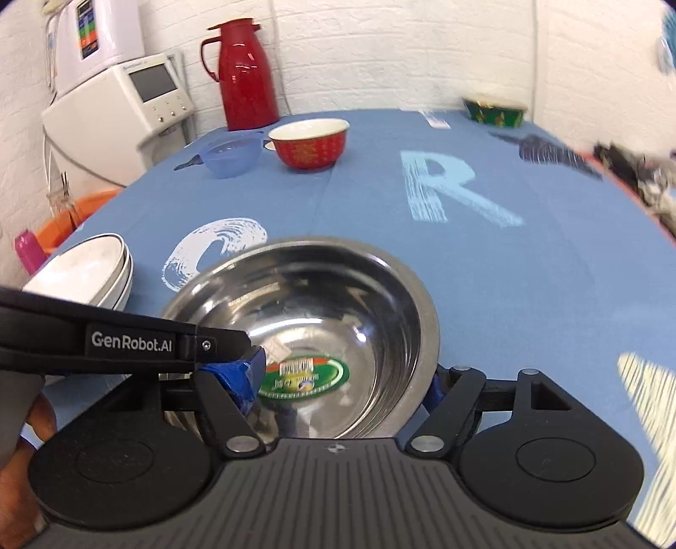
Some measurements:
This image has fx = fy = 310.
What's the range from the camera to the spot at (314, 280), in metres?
0.162 metres
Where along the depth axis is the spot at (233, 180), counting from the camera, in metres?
0.411 metres
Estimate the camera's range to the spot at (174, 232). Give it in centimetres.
31.7 centimetres
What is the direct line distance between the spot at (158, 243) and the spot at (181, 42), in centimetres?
74.3 centimetres
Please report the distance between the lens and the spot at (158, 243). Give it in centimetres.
30.3 centimetres
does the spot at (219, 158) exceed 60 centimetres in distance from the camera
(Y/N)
N
